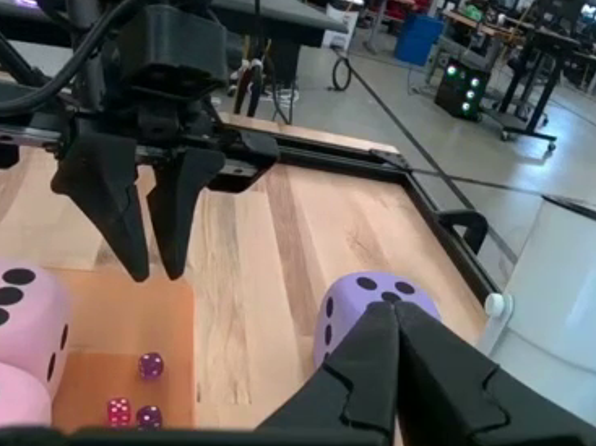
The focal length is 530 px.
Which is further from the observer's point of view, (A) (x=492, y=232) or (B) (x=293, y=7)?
(A) (x=492, y=232)

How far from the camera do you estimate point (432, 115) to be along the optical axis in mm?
4479

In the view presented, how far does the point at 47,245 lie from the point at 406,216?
0.45 metres

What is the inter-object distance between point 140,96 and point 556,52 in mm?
4705

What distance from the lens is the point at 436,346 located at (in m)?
0.08

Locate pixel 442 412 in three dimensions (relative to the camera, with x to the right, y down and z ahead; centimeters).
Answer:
(1.9, 2.5, 6.6)

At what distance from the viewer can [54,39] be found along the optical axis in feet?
3.15

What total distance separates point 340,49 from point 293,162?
15.123 ft

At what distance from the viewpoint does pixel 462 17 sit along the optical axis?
4.78 m

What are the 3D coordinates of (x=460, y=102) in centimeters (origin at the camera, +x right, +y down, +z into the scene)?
(146.0, -107.7, 463.7)

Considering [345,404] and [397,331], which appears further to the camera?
[397,331]

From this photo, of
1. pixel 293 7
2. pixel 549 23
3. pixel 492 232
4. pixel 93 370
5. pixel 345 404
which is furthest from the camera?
pixel 549 23

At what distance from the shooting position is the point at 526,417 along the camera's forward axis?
5.8 centimetres

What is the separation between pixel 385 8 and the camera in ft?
17.47

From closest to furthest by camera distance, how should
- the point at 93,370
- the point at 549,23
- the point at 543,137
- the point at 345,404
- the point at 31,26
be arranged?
1. the point at 345,404
2. the point at 93,370
3. the point at 31,26
4. the point at 549,23
5. the point at 543,137

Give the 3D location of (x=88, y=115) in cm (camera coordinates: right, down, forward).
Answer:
(-11.2, -5.8, 29.6)

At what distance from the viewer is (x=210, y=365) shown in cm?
41.0

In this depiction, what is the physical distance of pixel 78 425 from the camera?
1.109 ft

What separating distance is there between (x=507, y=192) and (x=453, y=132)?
100.7 centimetres

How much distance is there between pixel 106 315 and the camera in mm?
380

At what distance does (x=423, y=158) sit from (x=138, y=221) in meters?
3.37

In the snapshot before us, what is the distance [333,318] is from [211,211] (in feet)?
0.86

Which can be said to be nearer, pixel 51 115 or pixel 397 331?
pixel 397 331
